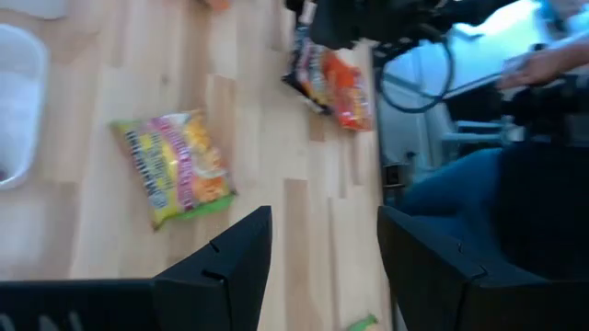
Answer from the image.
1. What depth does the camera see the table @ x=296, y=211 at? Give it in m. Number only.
0.490
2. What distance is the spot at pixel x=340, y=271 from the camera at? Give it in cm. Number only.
51.8
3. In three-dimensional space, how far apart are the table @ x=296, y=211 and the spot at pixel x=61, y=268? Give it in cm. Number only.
30.8
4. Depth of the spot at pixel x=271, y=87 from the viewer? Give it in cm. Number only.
51.1
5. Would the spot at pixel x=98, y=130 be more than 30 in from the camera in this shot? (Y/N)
N.
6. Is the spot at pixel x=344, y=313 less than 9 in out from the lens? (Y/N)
N.
